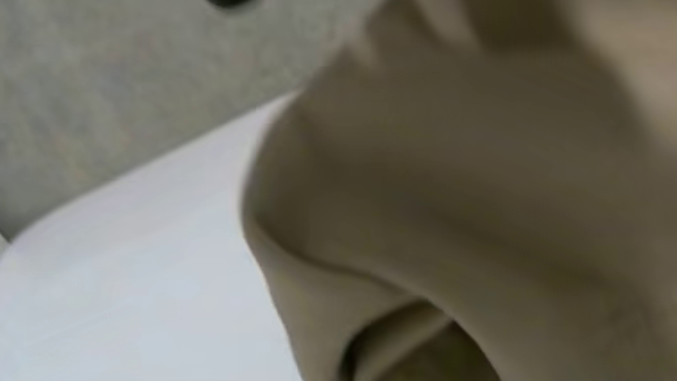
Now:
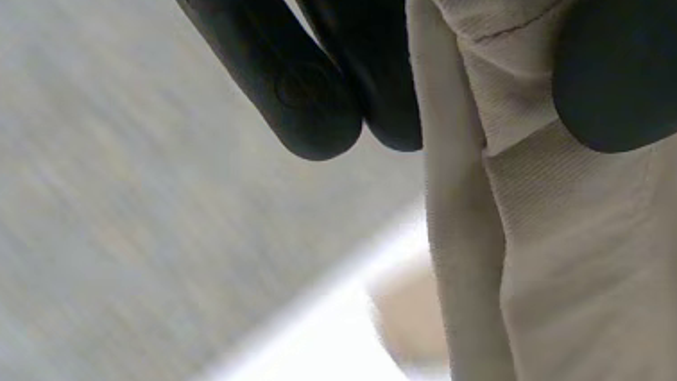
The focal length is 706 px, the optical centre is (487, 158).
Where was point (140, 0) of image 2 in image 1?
out of view
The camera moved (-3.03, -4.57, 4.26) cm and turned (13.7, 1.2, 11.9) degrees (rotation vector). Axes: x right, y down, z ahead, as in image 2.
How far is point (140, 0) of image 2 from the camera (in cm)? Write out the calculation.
In image 1: out of view, so can't triangulate
Estimated depth ~ 56.2 cm
